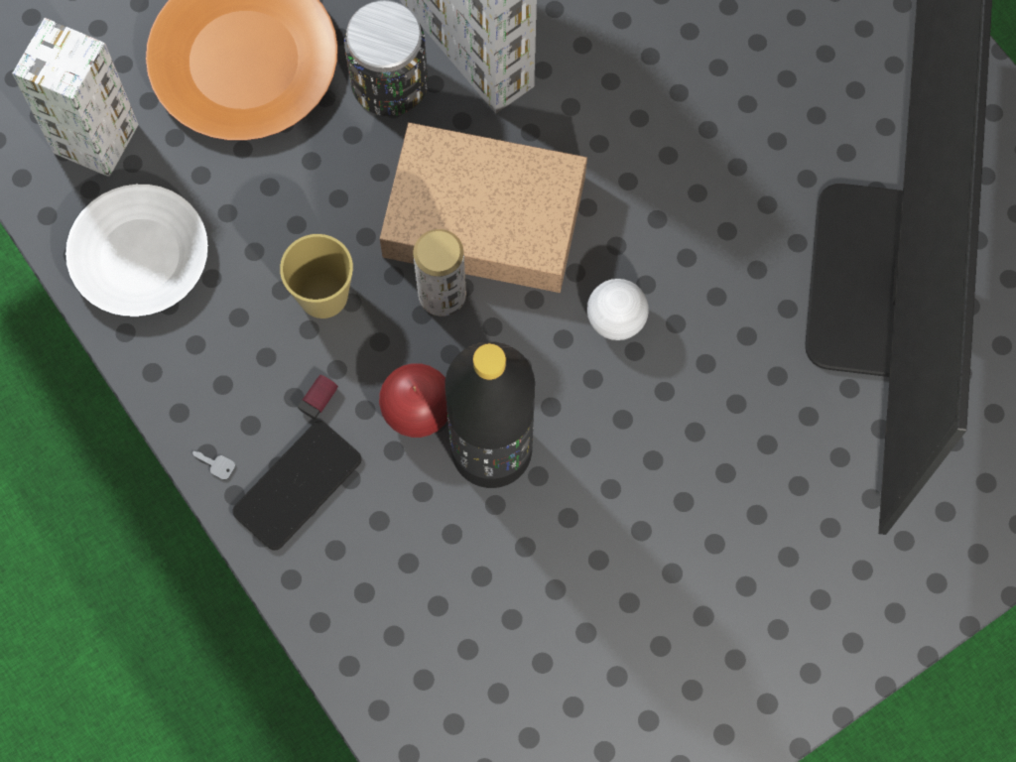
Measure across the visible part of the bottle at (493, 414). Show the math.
Physical size ~ 8.4 cm
Endpoints: (447, 414), (533, 414)
Size in pixels = 533 - 447 = 86 px
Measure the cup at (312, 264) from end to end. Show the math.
Physical size ~ 8.6 cm
Endpoints: (294, 241), (345, 304)
Size in pixels = sqrt((345 - 294)**2 + (304 - 241)**2) = 81 px
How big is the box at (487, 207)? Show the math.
Physical size ~ 20.3 cm
Endpoints: (392, 189), (573, 225)
Size in pixels = sqrt((573 - 392)**2 + (225 - 189)**2) = 185 px
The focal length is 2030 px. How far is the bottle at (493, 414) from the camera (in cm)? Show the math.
Depth = focal length * physical size / size in pixels = 2030 * 8.4 / 86 = 198.3 cm
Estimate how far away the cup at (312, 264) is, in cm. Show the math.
Depth = focal length * physical size / size in pixels = 2030 * 8.6 / 81 = 215.5 cm
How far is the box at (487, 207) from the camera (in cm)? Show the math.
Depth = focal length * physical size / size in pixels = 2030 * 20.3 / 185 = 222.8 cm
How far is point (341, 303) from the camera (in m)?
2.213
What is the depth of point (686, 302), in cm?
224.9
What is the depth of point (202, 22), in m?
2.347
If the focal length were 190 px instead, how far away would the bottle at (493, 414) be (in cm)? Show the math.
Depth = focal length * physical size / size in pixels = 190 * 8.4 / 86 = 18.6 cm
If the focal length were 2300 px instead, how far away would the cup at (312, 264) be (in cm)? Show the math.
Depth = focal length * physical size / size in pixels = 2300 * 8.6 / 81 = 244.2 cm
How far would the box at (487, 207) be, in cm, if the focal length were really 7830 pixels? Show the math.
Depth = focal length * physical size / size in pixels = 7830 * 20.3 / 185 = 859.2 cm
